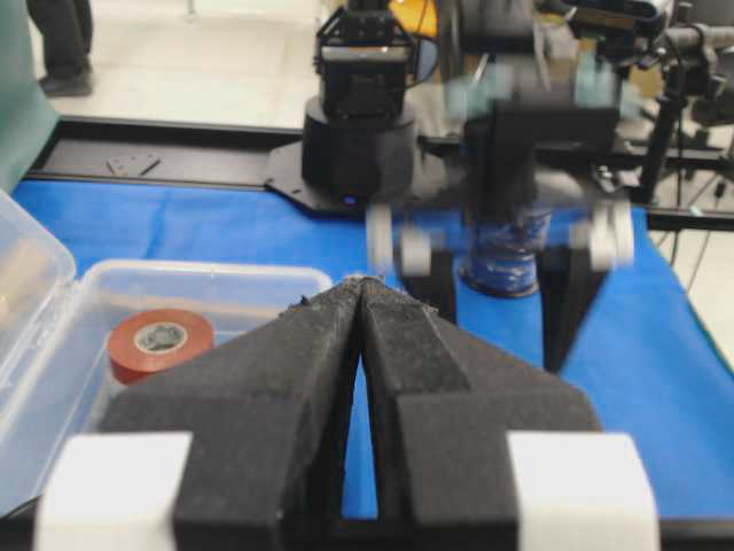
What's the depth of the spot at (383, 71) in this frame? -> Roughly 63.1 centimeters.
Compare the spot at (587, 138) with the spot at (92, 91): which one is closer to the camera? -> The spot at (587, 138).
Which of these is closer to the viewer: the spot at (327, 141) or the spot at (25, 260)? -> The spot at (25, 260).
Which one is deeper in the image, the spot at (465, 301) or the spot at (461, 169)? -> The spot at (465, 301).
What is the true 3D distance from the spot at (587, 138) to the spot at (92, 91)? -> Roughly 275.4 centimeters.
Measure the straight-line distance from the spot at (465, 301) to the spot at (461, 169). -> Roughly 20.2 centimeters.
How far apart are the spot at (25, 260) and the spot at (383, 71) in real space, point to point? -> Roughly 33.5 centimeters.
